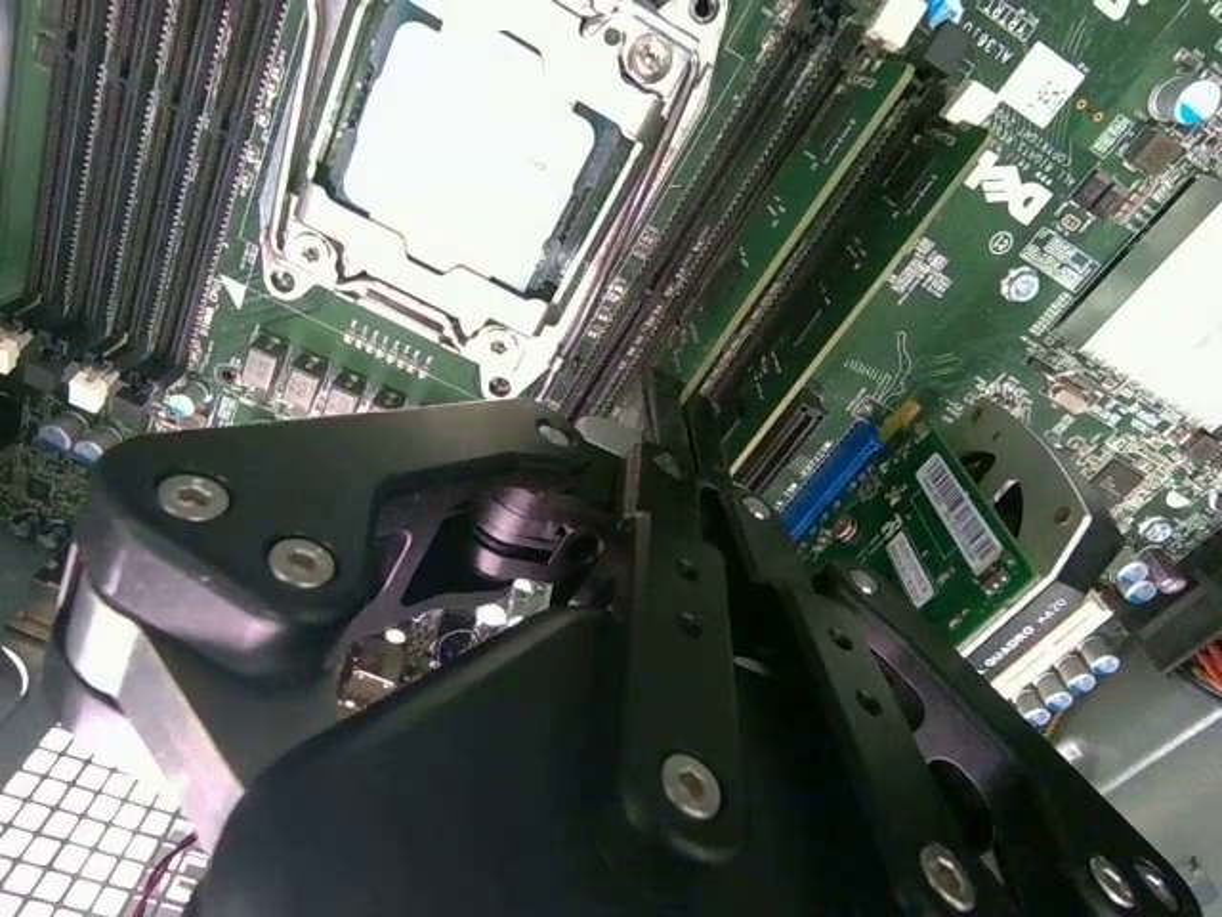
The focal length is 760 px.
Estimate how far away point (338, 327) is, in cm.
18.2
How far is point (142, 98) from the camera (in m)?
0.15
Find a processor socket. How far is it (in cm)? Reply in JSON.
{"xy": [493, 142], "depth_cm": 15.3}
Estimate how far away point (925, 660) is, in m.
0.11
